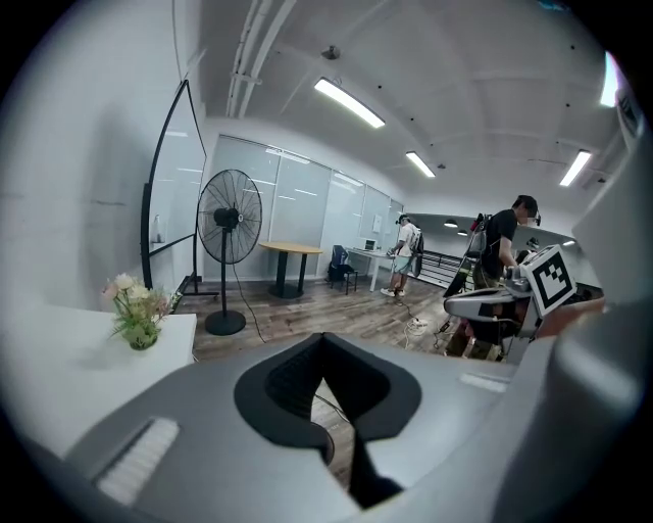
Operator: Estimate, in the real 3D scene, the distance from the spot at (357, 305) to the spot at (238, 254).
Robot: 1.83 m
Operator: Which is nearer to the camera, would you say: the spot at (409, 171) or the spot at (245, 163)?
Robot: the spot at (245, 163)
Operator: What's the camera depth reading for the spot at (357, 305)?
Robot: 2.30 m
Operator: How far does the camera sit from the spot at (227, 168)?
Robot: 1.99 m
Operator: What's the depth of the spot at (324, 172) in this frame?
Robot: 2.93 m
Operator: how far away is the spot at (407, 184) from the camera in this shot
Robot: 4.65 m
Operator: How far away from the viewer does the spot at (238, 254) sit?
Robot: 1.30 m
